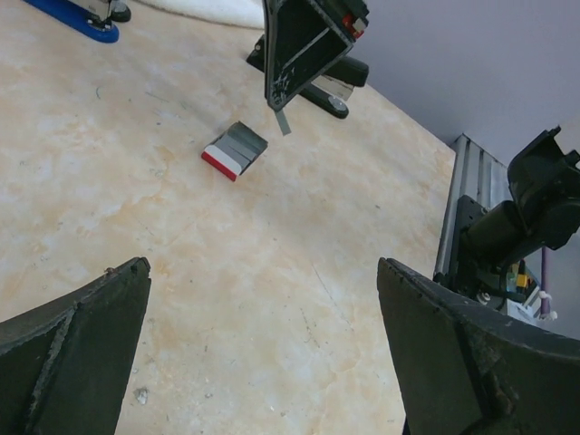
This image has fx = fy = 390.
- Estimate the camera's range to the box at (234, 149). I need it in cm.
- approx. 36.7 cm
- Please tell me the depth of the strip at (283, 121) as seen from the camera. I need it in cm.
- approx. 37.5 cm
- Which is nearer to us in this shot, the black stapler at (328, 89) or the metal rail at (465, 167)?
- the black stapler
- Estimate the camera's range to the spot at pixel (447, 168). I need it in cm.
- approx. 61.2 cm
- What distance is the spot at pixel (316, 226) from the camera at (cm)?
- approx. 37.5 cm
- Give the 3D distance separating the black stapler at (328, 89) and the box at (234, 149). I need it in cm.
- approx. 21.3 cm
